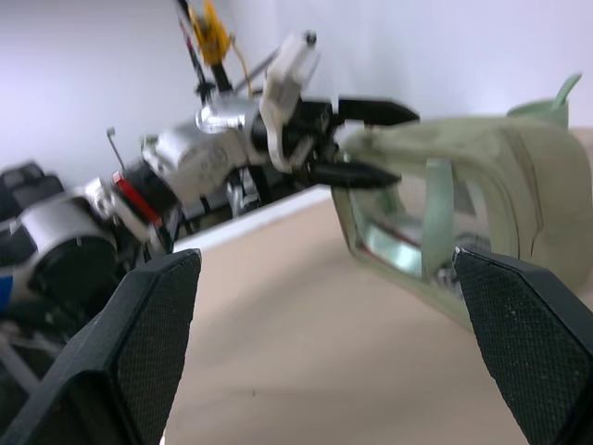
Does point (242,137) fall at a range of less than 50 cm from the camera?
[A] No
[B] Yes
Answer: B
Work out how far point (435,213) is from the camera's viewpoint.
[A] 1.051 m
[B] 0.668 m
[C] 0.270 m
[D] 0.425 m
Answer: C
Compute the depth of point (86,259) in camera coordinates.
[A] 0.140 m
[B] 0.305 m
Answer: B
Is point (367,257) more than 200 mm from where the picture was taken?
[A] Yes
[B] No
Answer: A
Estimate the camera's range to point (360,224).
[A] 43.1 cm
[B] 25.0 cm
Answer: A
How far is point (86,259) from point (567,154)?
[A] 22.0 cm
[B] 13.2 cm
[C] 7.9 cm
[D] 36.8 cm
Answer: D
